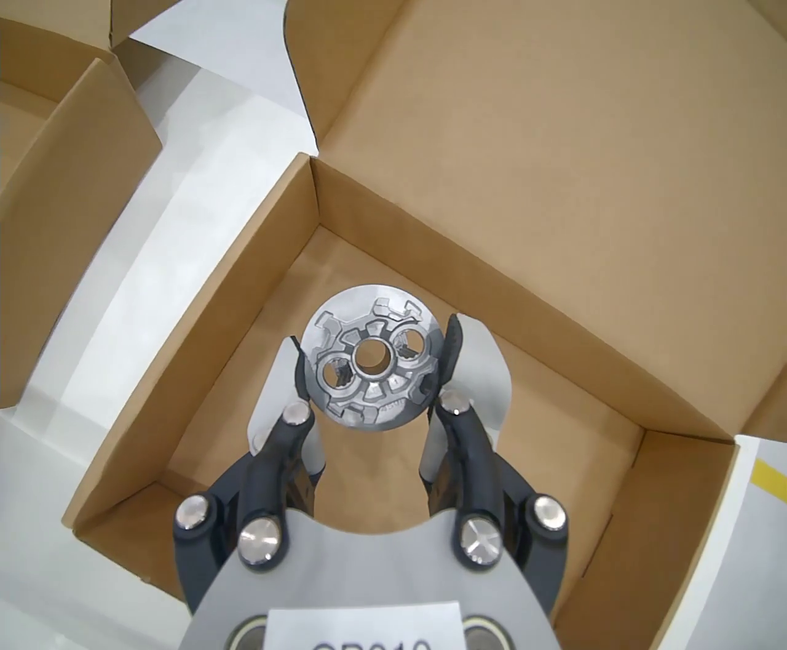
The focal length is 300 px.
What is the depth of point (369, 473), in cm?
19.9
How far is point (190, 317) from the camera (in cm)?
13.5
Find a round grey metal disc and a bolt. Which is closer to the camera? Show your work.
Round grey metal disc: pixel (386, 396), depth ≈ 11.5 cm
Bolt: pixel (192, 511), depth ≈ 6.7 cm
Comparison: 6.7 < 11.5
Closer to the camera: bolt
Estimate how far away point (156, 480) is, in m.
0.180
